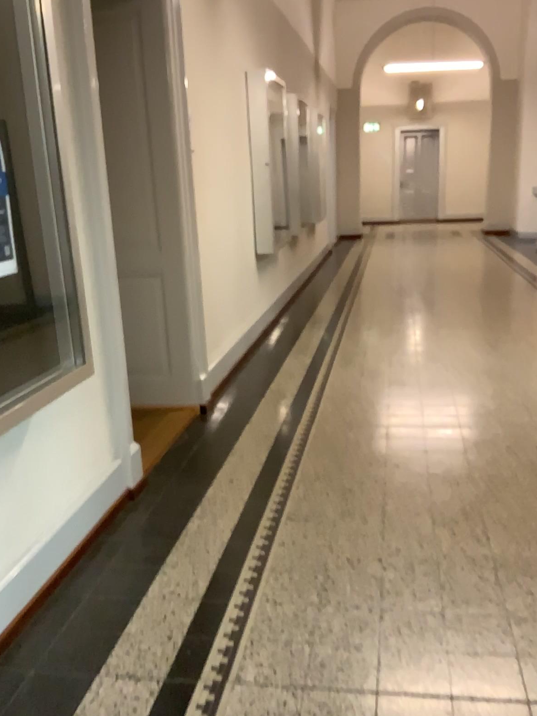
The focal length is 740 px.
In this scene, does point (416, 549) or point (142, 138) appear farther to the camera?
point (142, 138)

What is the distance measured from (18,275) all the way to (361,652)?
5.08 ft

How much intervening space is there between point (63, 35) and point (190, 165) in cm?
166

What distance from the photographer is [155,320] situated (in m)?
4.39

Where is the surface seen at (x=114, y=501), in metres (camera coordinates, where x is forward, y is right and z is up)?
(3.18, -0.66, -0.62)

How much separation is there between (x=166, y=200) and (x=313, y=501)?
1.99m

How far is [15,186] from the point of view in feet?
7.62

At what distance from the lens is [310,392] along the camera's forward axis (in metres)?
4.84

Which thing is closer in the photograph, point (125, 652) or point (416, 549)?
point (125, 652)

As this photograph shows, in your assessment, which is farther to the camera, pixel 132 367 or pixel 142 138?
pixel 132 367

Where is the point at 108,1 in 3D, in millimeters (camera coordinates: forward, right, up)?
(3955, -841, 1870)

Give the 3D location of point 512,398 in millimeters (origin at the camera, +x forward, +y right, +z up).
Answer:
(4479, 1494, -251)

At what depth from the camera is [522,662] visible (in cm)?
208

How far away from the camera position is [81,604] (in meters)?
2.48

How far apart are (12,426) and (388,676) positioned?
131cm

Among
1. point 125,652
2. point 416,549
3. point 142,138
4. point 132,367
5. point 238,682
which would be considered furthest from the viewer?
point 132,367

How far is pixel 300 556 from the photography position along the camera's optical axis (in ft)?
9.01

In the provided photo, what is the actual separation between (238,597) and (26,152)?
161 cm

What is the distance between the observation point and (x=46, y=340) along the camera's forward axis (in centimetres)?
245

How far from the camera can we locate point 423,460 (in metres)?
3.62

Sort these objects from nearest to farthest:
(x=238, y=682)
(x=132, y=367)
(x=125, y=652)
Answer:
(x=238, y=682) < (x=125, y=652) < (x=132, y=367)

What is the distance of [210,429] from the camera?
4239 millimetres

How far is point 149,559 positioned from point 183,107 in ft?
8.67
